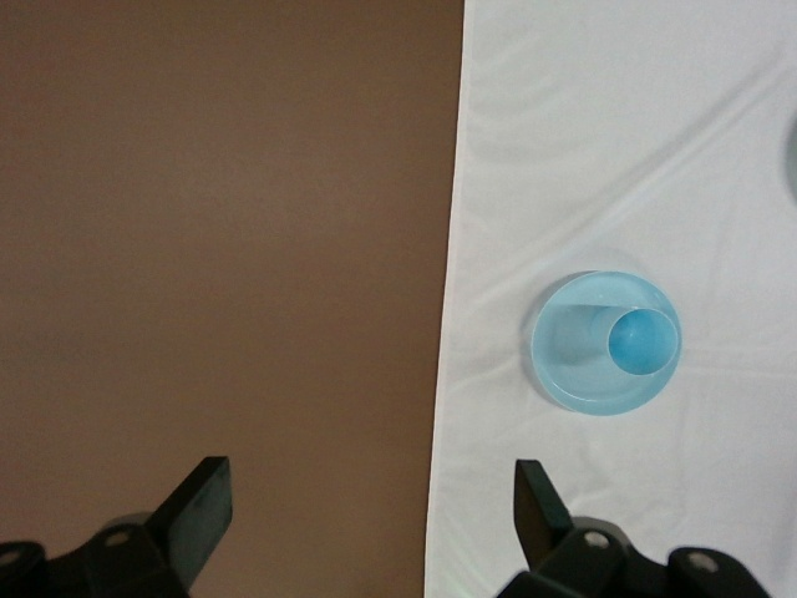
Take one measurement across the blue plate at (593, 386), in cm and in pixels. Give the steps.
Physical size ≈ 18.3 cm
Opposite edges: (605, 272), (605, 414)
Size in the image = 414 - 272 = 142 px
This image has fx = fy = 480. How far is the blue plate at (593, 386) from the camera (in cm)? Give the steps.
Depth = focal length * physical size / size in the image = 480 * 18.3 / 142 = 61.9 cm
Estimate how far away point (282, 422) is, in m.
0.649
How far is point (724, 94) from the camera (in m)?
0.566
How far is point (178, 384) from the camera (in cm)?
64.7
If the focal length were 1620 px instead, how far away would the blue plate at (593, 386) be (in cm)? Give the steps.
Depth = focal length * physical size / size in the image = 1620 * 18.3 / 142 = 208.8 cm
